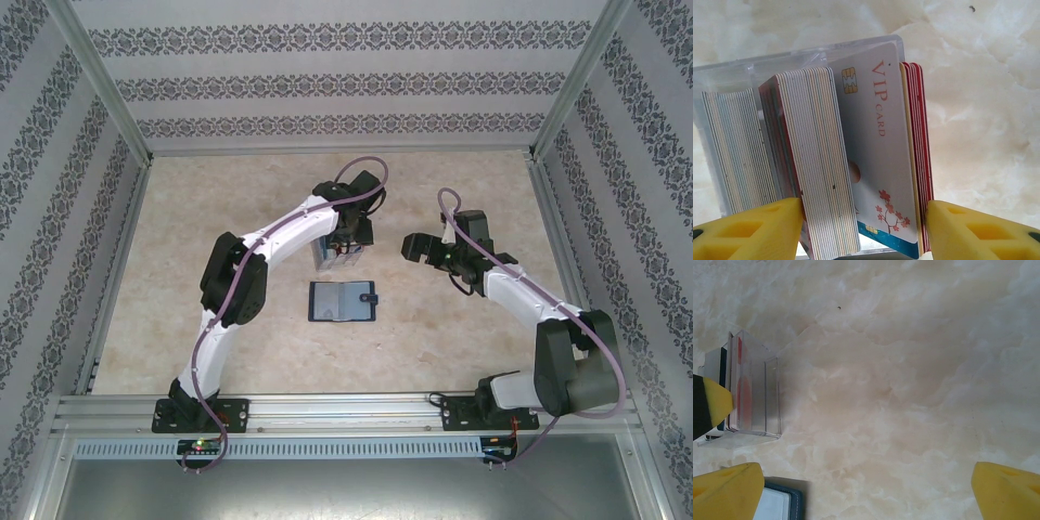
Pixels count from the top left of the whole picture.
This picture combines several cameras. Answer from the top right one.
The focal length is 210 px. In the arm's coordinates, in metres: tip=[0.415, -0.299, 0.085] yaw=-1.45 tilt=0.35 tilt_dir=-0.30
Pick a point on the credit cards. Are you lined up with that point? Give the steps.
Credit cards: pixel (877, 151)
Where the gripper would land: (860, 196)
Error right in the picture ≈ 0.007 m
Error up in the picture ≈ 0.025 m
Picture right, in the arm's axes = (cos(yaw), sin(yaw)) = (cos(-1.45), sin(-1.45)) = (0.121, -0.993)
Picture up, in the arm's axes = (-sin(yaw), cos(yaw)) = (0.993, 0.121)
Move = error right × picture right + error up × picture up = 0.007 × (0.121, -0.993) + 0.025 × (0.993, 0.121) = (0.026, -0.004) m
Goal = tip + move = (0.415, -0.299) + (0.026, -0.004) = (0.441, -0.303) m
Distance to move = √(0.026² + (-0.004)²) = 0.026 m
Lined up (within 0.02 m)? 0.026 ≥ 0.02, so no
